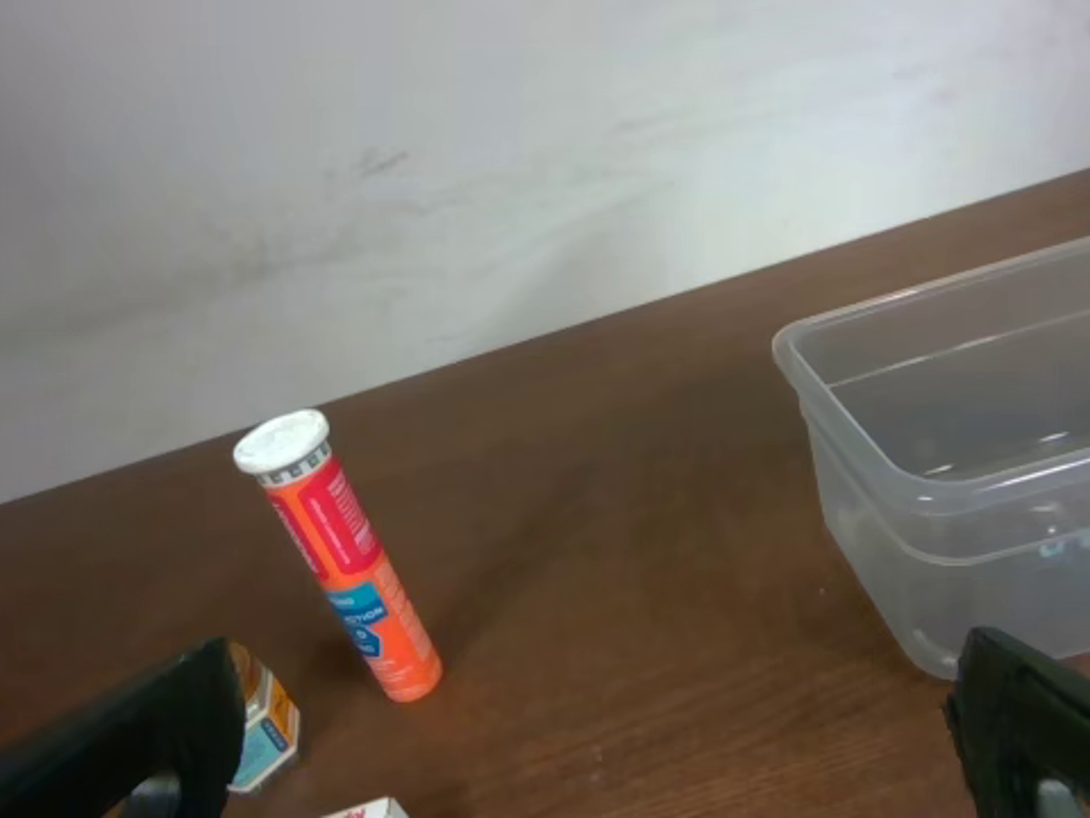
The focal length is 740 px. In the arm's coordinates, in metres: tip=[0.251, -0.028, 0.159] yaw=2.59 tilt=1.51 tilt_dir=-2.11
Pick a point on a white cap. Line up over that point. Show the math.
White cap: pixel (287, 435)
Where the gripper would land: below the picture
Gap right in the picture ≈ -0.124 m
Gap up in the picture ≈ 0.158 m
Picture right, in the arm's axes = (cos(yaw), sin(yaw)) = (cos(2.59), sin(2.59)) = (-0.852, 0.524)
Picture up, in the arm's axes = (-sin(yaw), cos(yaw)) = (-0.524, -0.852)
Move = gap right × picture right + gap up × picture up = -0.124 × (-0.852, 0.524) + 0.158 × (-0.524, -0.852) = (0.023, -0.200) m
New position = tip + move = (0.251, -0.028) + (0.023, -0.200) = (0.274, -0.228) m
Length of the move = √(0.023² + (-0.200)²) = 0.201 m
Lined up before moving (within 0.02 m)? 0.201 ≥ 0.02, so no
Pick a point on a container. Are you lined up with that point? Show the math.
Container: pixel (1063, 401)
Where the gripper would land: below the picture
Gap right in the picture ≈ 0.190 m
Gap up in the picture ≈ 0.238 m
Picture right, in the arm's axes = (cos(yaw), sin(yaw)) = (cos(2.59), sin(2.59)) = (-0.852, 0.524)
Picture up, in the arm's axes = (-sin(yaw), cos(yaw)) = (-0.524, -0.852)
Move = gap right × picture right + gap up × picture up = 0.190 × (-0.852, 0.524) + 0.238 × (-0.524, -0.852) = (-0.287, -0.103) m
New position = tip + move = (0.251, -0.028) + (-0.287, -0.103) = (-0.036, -0.131) m
Length of the move = √((-0.287)² + (-0.103)²) = 0.305 m
Lined up (within 0.02 m)? 0.305 ≥ 0.02, so no
